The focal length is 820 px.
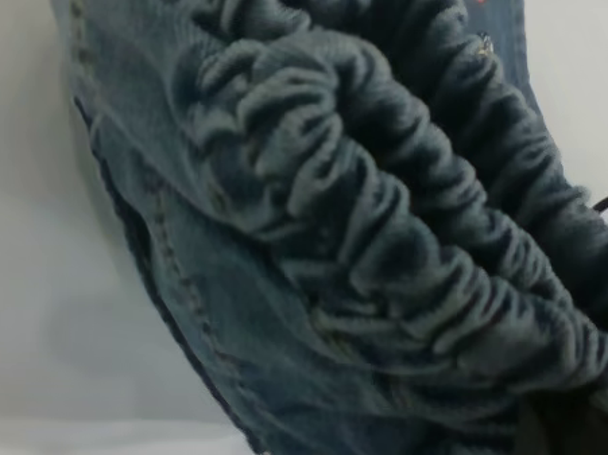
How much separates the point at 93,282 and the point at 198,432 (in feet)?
0.289

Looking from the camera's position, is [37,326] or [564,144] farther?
[564,144]

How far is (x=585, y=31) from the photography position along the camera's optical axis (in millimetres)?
614

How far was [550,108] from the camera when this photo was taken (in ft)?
1.905

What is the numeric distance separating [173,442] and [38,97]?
15.5 cm

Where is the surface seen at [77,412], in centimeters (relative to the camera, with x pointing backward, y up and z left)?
(-32.5, -7.4, 9.0)

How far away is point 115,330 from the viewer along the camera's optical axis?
0.335 meters

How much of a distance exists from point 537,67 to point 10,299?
1.299ft

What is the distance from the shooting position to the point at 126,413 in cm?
34.0

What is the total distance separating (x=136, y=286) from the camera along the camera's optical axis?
0.342 metres

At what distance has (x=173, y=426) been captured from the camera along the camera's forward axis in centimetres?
35.6

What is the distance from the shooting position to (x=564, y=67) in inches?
23.30

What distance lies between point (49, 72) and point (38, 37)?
1.3 centimetres

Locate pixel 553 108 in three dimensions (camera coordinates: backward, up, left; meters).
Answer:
(-0.583, 0.083, -0.173)

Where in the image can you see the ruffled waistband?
(392, 202)

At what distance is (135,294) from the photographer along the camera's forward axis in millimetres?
341
